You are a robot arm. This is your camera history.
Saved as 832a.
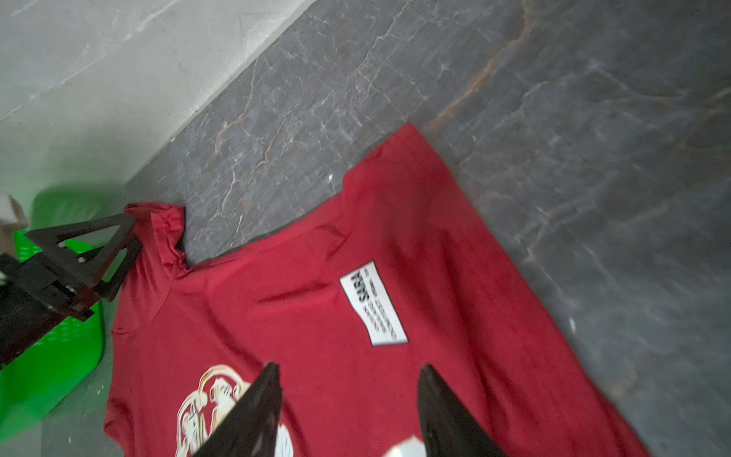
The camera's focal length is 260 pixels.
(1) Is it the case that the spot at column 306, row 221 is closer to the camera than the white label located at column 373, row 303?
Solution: no
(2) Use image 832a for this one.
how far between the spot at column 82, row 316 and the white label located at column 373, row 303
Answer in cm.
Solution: roughly 31.7 centimetres
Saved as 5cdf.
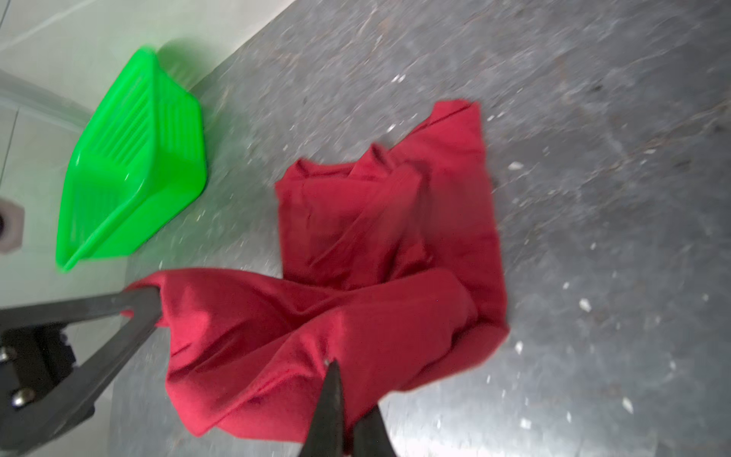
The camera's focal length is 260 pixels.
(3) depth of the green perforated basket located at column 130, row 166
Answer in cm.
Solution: roughly 58.3 centimetres
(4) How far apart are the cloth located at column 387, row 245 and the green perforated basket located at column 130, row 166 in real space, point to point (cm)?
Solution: roughly 65.3 centimetres
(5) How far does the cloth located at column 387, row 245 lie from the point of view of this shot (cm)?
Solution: roughly 23.4 centimetres
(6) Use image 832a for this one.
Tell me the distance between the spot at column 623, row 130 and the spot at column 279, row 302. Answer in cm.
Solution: roughly 24.4 centimetres
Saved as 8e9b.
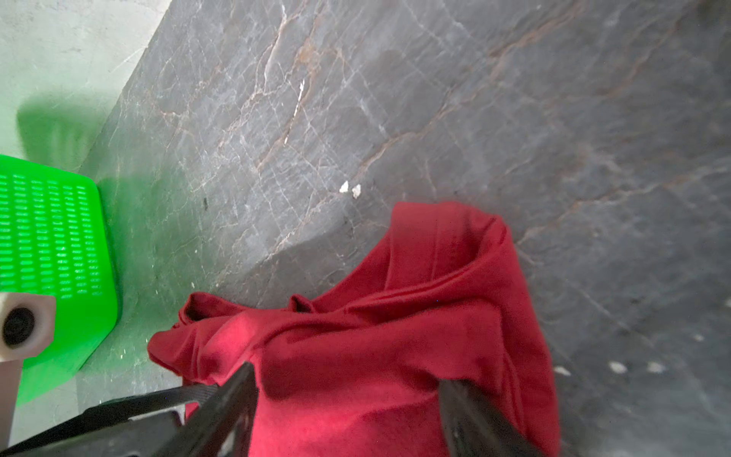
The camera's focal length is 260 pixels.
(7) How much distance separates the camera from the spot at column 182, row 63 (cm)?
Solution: roughly 20.8 centimetres
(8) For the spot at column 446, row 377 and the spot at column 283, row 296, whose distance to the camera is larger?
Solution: the spot at column 283, row 296
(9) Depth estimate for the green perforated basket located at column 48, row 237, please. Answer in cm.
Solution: roughly 26.6 centimetres
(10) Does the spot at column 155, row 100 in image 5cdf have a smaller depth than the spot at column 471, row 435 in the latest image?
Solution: no
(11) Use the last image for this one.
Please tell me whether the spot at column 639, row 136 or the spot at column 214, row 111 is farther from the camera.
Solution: the spot at column 214, row 111
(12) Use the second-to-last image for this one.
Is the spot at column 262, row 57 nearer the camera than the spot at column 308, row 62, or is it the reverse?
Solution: the spot at column 308, row 62
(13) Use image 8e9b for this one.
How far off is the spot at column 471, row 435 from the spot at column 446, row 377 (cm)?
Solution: roughly 1.4 centimetres
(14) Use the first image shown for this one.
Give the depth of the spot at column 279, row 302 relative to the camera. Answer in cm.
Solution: roughly 22.3 centimetres
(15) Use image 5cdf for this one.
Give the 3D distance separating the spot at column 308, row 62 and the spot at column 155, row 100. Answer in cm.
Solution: roughly 22.2 centimetres
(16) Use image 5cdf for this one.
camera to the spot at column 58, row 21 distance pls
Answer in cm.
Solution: roughly 41.3 centimetres
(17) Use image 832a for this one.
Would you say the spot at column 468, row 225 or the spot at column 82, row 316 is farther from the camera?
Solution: the spot at column 82, row 316
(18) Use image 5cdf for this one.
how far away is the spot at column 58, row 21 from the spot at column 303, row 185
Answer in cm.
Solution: roughly 50.2 centimetres
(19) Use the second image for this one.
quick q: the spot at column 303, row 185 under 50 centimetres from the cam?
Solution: yes
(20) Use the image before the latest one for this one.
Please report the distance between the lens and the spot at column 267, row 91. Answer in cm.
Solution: roughly 38.8 centimetres
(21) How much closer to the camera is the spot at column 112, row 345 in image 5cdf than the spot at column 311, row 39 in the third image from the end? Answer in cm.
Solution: 9.8 centimetres
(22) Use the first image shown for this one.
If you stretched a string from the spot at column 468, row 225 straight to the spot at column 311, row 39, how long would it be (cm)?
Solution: roughly 21.1 centimetres
